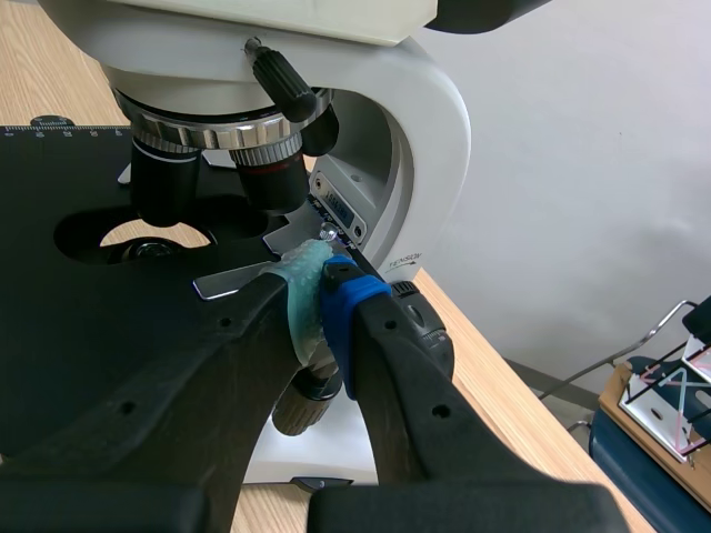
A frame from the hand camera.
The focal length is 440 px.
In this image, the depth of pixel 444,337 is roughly 247mm.
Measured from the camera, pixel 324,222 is 214mm away.
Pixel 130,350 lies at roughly 128mm from the camera.
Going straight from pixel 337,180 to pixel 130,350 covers 131mm.
